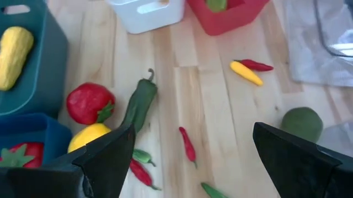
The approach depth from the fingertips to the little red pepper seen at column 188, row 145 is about 5.5 in.
